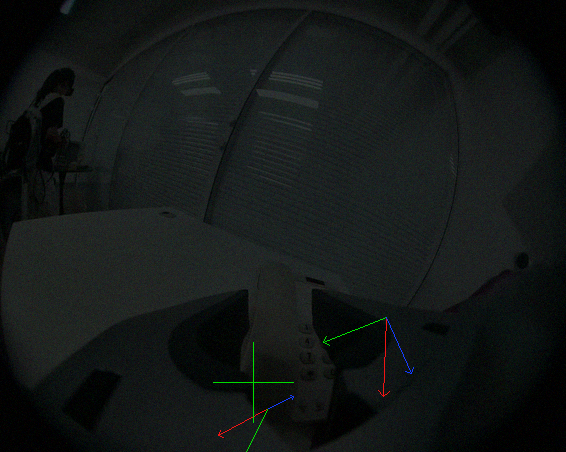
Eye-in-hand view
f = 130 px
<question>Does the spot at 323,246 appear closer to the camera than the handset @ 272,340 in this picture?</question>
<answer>No.</answer>
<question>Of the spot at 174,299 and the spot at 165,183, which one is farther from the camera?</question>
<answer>The spot at 165,183 is further.</answer>
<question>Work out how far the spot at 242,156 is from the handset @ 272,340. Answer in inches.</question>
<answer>approx 22.4 in</answer>
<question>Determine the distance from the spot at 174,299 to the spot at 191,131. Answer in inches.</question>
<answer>That's roughly 27.7 in.</answer>
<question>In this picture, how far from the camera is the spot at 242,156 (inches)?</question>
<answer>Roughly 19.3 in from the viewpoint.</answer>
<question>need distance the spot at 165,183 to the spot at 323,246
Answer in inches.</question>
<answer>About 32.0 in apart.</answer>
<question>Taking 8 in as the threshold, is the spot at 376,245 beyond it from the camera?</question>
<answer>Yes.</answer>
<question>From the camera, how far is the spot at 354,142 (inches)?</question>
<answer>Roughly 17.0 in from the viewpoint.</answer>
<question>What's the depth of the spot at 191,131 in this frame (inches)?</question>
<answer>That's 18.9 in.</answer>
